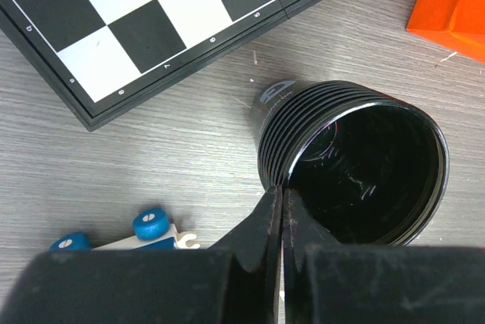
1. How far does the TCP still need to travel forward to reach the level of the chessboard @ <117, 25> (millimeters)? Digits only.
114
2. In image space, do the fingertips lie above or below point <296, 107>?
below
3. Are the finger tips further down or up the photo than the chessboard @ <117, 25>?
down
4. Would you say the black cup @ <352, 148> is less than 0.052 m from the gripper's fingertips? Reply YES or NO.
NO
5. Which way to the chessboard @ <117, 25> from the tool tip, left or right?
left
